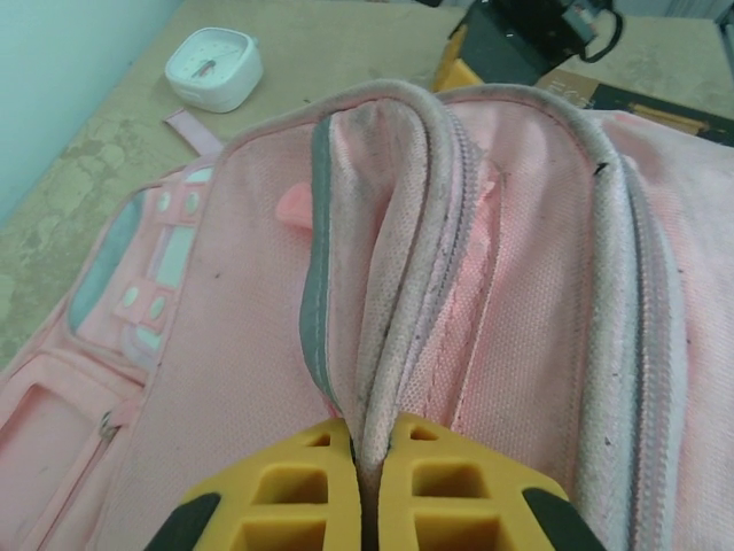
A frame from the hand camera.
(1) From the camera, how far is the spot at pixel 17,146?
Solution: about 0.498 metres
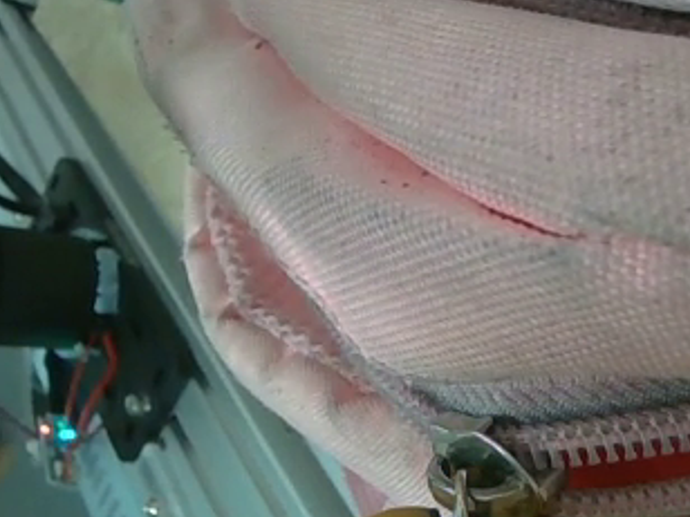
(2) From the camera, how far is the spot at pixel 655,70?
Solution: about 0.080 metres
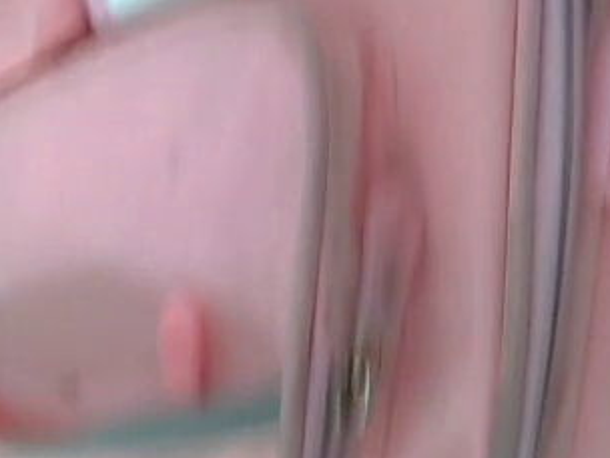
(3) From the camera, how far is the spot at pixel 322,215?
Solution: about 0.177 metres
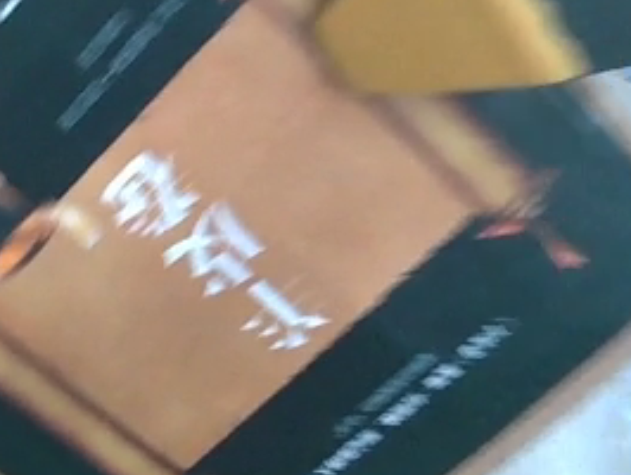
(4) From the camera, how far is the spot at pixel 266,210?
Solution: about 0.171 metres
